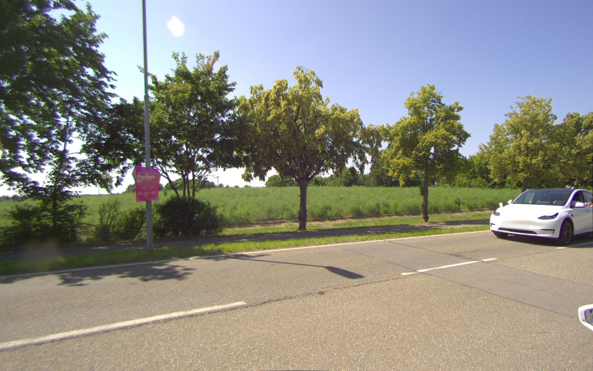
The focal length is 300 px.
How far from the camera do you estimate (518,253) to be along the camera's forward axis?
716 centimetres

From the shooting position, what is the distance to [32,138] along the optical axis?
11.0 metres

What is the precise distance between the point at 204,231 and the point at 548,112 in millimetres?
24978

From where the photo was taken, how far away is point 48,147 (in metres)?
11.3

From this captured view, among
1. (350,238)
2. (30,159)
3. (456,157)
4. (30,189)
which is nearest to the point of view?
(350,238)

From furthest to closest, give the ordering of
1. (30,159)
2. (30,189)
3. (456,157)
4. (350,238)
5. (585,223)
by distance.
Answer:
(456,157)
(30,159)
(30,189)
(585,223)
(350,238)

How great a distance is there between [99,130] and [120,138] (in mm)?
939

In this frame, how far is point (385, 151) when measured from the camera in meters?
20.3

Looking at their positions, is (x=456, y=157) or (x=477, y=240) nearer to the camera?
(x=477, y=240)

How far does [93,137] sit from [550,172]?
26.8m

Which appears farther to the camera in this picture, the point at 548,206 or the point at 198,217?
the point at 198,217

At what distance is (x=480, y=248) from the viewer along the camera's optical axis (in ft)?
25.8

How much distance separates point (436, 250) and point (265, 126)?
7.88 meters

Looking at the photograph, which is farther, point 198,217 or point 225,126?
point 198,217

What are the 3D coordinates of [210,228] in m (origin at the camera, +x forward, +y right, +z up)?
(13.37, -3.88, -1.71)

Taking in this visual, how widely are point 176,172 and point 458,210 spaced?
87.0 ft

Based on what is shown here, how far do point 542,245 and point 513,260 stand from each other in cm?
268

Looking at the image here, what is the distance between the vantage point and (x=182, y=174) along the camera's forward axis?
13.4 m

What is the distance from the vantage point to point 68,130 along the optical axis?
13003 mm

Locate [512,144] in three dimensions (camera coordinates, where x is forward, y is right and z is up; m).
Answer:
(21.34, 15.01, 2.89)

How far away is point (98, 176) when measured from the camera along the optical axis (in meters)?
12.2

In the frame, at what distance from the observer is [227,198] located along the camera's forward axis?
2964 centimetres

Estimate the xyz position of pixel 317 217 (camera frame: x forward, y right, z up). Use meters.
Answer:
(24.12, 1.46, -2.29)
